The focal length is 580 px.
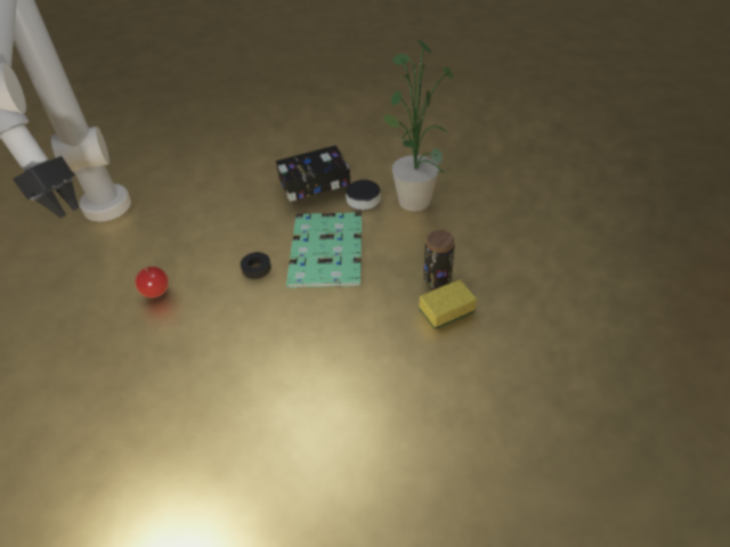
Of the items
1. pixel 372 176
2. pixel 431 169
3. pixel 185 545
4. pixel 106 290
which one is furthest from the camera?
pixel 372 176

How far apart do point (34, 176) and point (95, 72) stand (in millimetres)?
1133

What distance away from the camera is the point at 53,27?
2.290 metres

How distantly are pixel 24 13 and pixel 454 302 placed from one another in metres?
1.005

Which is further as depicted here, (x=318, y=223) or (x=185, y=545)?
(x=318, y=223)

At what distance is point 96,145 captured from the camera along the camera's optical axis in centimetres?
132.3

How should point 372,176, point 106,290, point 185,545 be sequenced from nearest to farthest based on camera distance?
point 185,545 → point 106,290 → point 372,176

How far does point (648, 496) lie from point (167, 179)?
1310 mm

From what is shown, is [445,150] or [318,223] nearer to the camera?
[318,223]

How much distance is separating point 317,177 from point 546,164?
60.1 centimetres

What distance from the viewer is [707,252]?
1.277 m

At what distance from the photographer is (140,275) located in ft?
3.999

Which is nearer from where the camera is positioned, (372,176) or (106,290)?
(106,290)

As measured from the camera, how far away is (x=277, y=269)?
4.262ft

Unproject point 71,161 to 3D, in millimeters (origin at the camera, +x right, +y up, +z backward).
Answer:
(-666, 255, -1322)

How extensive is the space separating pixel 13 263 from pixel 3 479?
562 mm

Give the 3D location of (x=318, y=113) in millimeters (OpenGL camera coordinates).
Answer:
(-139, 482, -1755)

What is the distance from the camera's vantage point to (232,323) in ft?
3.926

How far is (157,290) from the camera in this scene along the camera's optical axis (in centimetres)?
122.3

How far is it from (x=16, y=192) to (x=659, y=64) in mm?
1953

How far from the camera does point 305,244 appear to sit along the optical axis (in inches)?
52.64

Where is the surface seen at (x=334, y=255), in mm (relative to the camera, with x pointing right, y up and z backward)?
(-68, 40, -1307)

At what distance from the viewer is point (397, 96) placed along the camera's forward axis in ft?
4.091
